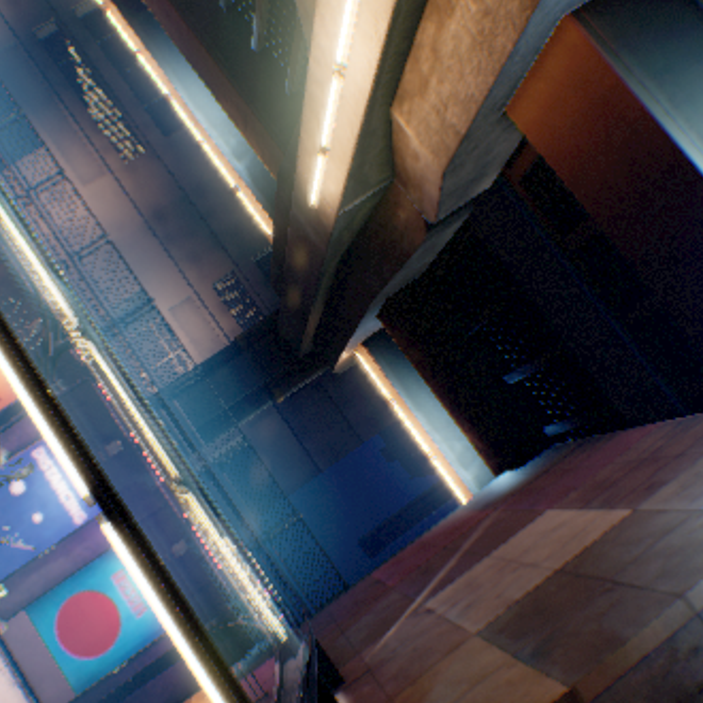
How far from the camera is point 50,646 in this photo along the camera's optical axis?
54.7ft

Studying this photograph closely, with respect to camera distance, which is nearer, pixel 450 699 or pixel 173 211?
pixel 450 699

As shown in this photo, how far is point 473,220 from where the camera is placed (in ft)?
54.4

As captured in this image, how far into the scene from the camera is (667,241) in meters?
9.55

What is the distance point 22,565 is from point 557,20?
17.0 m

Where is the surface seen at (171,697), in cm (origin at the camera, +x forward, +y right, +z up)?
(1695, -472, -899)

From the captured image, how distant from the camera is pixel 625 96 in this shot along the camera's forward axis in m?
8.74

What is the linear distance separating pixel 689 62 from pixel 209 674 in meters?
8.66

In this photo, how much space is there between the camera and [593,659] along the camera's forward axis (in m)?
7.12

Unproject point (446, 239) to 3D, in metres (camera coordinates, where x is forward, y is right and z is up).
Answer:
(17.28, 2.22, 2.72)

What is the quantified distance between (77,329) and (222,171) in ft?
63.9

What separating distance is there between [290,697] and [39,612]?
1332 centimetres

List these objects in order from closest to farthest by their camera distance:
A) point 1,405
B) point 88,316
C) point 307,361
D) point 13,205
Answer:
1. point 13,205
2. point 88,316
3. point 1,405
4. point 307,361

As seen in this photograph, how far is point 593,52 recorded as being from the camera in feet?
28.7

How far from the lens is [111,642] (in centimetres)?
1691

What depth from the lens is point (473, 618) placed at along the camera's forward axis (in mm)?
10298

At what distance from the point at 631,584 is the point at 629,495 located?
10.6 feet

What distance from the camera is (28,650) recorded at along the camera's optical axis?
16564mm

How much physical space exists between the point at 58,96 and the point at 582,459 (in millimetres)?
40424

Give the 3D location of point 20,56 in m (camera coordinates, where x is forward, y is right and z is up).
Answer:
(42.85, -21.70, 19.14)

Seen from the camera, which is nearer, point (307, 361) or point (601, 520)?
point (601, 520)

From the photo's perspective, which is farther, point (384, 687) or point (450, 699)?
point (384, 687)

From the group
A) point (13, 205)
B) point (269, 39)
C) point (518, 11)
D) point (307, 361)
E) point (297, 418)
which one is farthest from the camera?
point (297, 418)
